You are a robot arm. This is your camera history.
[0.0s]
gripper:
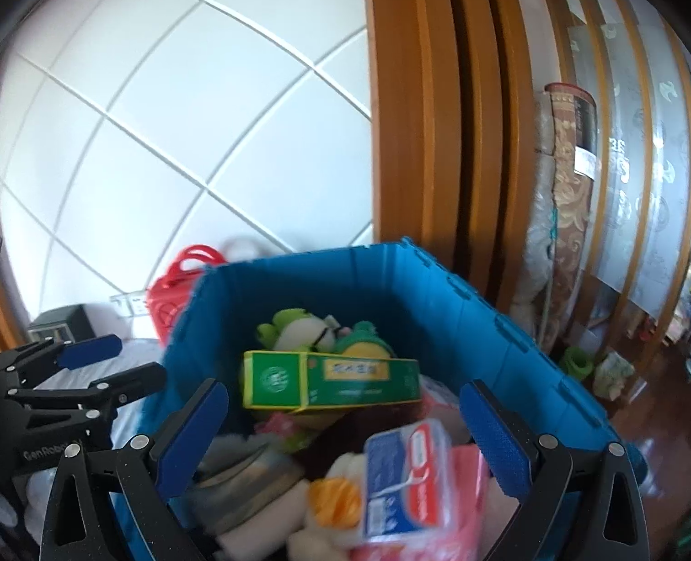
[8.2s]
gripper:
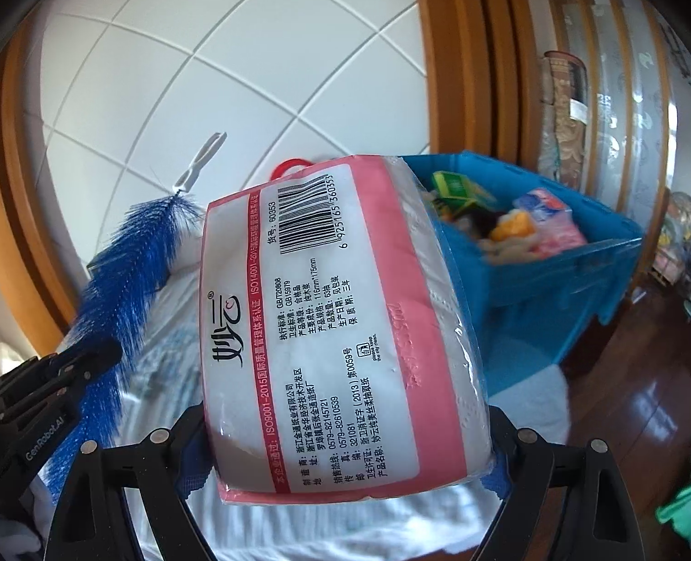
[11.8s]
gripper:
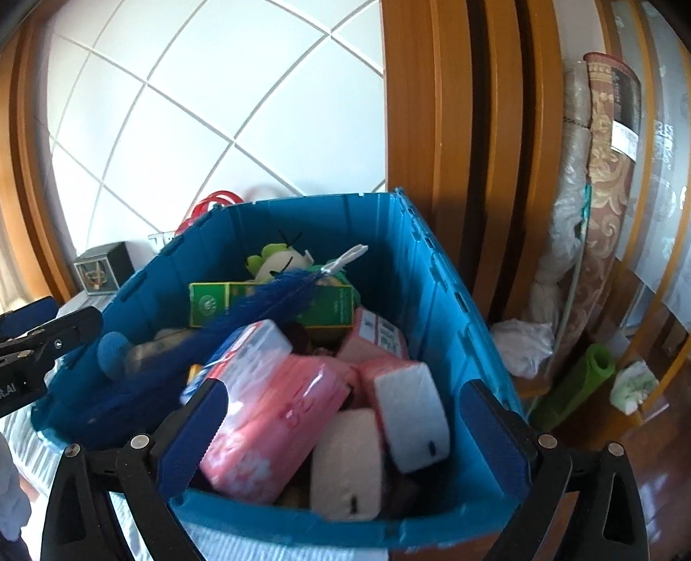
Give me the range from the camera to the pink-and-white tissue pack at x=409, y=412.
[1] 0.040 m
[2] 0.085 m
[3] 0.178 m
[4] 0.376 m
3
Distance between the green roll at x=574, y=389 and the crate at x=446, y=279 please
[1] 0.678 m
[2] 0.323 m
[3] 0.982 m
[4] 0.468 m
3
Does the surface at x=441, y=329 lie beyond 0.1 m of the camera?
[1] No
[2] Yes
2
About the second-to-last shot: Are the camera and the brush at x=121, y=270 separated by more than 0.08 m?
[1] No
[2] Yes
2
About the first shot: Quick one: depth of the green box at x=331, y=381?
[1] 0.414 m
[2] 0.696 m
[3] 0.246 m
3
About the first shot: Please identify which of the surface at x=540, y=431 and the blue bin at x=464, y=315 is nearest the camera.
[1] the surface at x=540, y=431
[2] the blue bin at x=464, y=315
1
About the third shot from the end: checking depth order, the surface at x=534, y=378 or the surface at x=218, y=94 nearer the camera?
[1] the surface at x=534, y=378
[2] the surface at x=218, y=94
1
